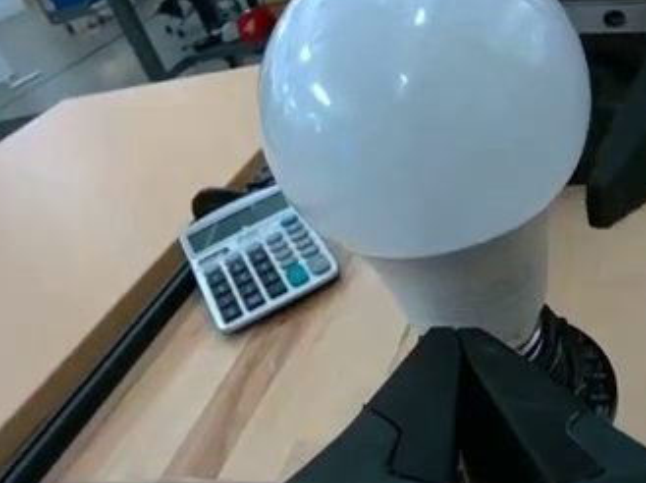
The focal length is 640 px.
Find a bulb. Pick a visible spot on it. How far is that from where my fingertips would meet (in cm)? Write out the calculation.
Where the fingertips would meet: at (457, 353), depth ≈ 11.0 cm
Bulb: at (425, 83), depth ≈ 8.9 cm
Ahead = object depth − fingertip depth = 8.9 − 11.0 = -2.1 cm
Right of the fingertips ≈ -0.6 cm
Down from the fingertips ≈ -4.1 cm
Distance = √(ahead² + right² + down²) = √((-2.1)² + (-0.6)² + (-4.1)²) = 4.6 cm
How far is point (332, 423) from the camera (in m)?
0.440
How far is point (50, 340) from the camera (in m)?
0.621
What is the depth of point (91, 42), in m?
5.238
